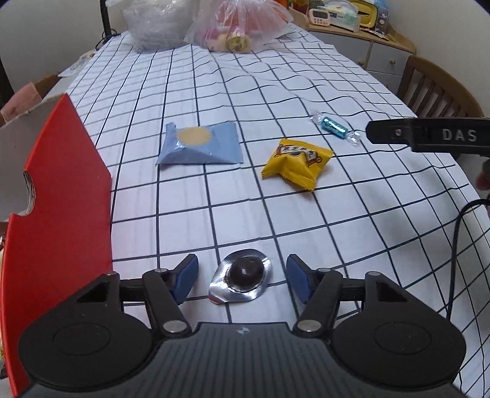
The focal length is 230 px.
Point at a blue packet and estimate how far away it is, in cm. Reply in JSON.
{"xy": [201, 148], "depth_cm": 21.8}
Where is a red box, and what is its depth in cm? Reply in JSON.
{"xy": [58, 196], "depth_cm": 10.8}
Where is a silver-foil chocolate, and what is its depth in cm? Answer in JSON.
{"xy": [241, 277], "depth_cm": 15.5}
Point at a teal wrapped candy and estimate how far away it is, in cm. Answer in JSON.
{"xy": [333, 127], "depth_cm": 25.1}
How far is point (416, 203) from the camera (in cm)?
19.8
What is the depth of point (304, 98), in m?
0.301
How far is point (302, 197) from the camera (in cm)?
20.3
